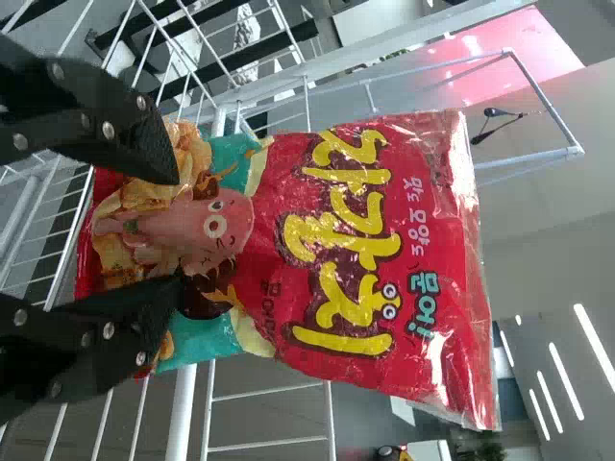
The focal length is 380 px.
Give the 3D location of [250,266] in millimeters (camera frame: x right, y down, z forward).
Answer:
(-27, 17, 167)

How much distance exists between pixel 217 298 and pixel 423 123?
15.3 cm

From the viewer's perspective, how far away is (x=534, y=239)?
1.25 m

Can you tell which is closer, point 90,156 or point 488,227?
point 90,156

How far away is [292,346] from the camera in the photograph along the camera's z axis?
163mm

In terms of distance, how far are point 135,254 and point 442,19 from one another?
1.079 ft

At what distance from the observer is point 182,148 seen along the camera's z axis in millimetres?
214

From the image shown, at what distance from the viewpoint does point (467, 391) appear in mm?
162

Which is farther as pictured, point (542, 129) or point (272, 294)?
point (542, 129)

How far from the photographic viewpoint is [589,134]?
1.32 metres

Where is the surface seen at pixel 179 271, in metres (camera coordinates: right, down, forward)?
(-0.064, 0.021, 0.182)

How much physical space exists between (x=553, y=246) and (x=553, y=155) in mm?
362

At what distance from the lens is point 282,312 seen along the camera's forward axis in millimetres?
164

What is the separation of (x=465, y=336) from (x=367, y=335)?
0.05m

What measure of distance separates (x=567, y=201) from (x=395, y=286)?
1.33 metres

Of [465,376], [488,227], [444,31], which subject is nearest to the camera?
[465,376]

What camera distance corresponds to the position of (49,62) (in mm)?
107

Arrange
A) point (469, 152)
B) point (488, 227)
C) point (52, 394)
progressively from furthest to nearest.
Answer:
point (488, 227)
point (469, 152)
point (52, 394)

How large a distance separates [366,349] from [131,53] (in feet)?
6.86

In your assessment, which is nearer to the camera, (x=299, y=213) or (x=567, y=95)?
(x=299, y=213)

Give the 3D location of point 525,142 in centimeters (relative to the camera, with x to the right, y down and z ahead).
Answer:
(79.4, -32.0, 140.0)

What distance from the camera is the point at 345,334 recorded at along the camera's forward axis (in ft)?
0.52

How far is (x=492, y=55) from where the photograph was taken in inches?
60.44
